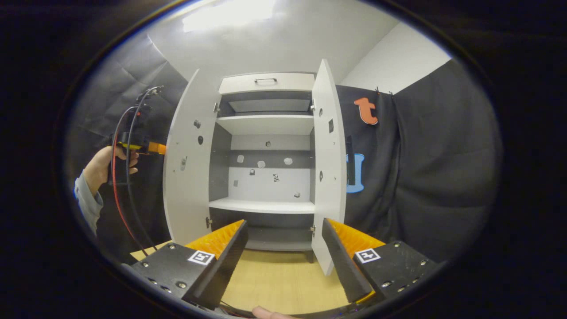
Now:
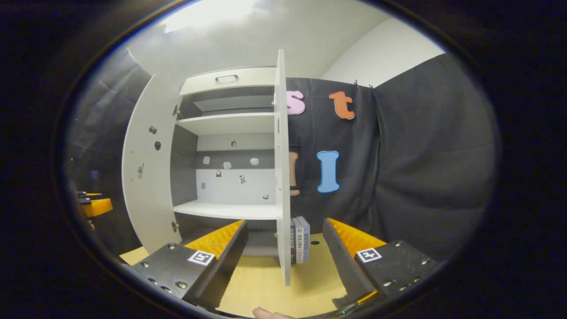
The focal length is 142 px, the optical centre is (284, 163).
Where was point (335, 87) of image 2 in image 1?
[359, 93]
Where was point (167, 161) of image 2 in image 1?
[207, 156]
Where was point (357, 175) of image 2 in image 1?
[380, 177]
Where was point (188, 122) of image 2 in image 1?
[227, 120]
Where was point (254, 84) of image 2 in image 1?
[292, 88]
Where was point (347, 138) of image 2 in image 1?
[371, 142]
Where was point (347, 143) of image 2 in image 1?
[371, 146]
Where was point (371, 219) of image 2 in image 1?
[391, 218]
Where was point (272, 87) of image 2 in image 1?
[309, 92]
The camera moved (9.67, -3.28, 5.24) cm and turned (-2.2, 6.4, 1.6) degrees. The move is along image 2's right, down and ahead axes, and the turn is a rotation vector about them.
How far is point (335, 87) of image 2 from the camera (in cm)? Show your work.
Match in image 1: (359, 93)
Lens distortion: too large to triangulate
Depth by eye ≈ 97.2 cm
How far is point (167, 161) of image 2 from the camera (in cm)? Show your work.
Match in image 1: (207, 156)
Lens distortion: too large to triangulate
Depth by eye ≈ 43.3 cm
